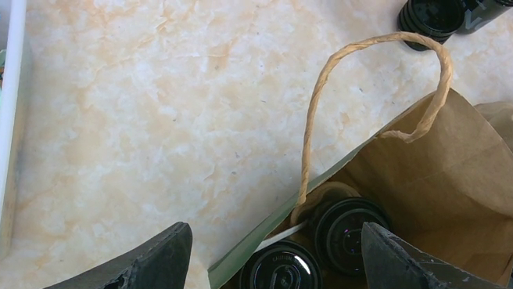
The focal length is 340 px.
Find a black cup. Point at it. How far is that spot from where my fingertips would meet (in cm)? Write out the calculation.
Where the fingertips would meet: pixel (275, 232), depth ≈ 14.9 cm
Black cup: pixel (429, 17), depth ≈ 53.4 cm
Forward = object depth - fingertip depth = 53.4 - 14.9 = 38.5 cm
Right of the fingertips ≈ 24.6 cm
Down from the fingertips ≈ -29.1 cm
Total distance = sqrt(forward^2 + right^2 + down^2) = sqrt(38.5^2 + 24.6^2 + (-29.1)^2) = 54.2 cm
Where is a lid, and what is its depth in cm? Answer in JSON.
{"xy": [280, 273], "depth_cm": 33.8}
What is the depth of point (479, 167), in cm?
25.1
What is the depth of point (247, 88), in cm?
49.5
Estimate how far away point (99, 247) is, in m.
0.418
